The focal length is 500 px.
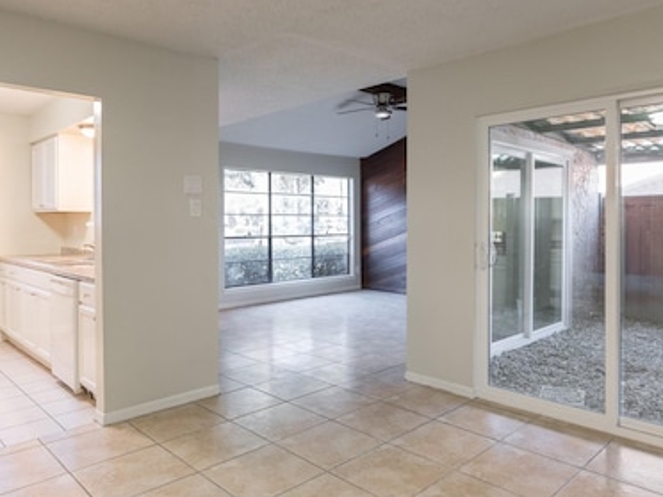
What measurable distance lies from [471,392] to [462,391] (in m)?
0.07

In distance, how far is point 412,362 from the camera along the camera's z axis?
4.15 m

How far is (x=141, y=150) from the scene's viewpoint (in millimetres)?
3488

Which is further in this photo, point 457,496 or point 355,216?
point 355,216

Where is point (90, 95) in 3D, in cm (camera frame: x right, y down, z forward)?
(-153, -99, 325)

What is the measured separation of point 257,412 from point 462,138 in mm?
2454

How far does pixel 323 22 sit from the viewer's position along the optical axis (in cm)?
304

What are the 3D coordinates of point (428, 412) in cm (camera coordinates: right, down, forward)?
(67, 111, 349)

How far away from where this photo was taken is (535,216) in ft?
12.5

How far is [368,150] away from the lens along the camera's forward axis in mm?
9635

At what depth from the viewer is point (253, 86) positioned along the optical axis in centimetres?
456

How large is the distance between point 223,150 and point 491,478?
21.4 ft

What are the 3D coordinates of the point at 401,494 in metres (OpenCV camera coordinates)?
(0.34, 1.17, 2.47)

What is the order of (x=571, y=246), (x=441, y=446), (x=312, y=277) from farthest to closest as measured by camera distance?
(x=312, y=277), (x=571, y=246), (x=441, y=446)

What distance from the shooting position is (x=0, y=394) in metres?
3.98

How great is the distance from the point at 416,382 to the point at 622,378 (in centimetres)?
153

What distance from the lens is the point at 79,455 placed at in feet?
9.75

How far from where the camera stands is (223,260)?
8.18m

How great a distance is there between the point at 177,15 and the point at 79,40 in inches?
27.8

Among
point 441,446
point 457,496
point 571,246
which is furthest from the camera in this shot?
point 571,246

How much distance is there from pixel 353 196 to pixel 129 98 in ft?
22.5

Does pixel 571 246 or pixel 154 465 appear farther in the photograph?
pixel 571 246

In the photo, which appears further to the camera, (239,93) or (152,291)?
(239,93)
